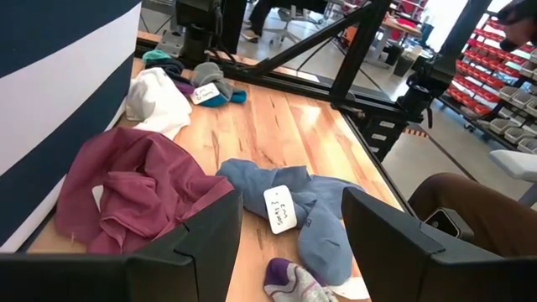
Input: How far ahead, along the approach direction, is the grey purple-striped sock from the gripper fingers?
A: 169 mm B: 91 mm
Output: B
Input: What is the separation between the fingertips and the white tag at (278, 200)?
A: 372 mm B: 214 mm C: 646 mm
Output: B
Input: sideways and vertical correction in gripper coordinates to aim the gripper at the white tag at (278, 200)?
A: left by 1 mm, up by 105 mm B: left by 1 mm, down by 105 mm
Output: B
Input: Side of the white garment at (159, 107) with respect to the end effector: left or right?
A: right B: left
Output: B
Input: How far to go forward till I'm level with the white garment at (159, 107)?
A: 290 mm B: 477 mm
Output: A
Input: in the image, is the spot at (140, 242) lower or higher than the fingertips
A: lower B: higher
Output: A
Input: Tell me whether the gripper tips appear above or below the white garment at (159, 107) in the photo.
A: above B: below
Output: B
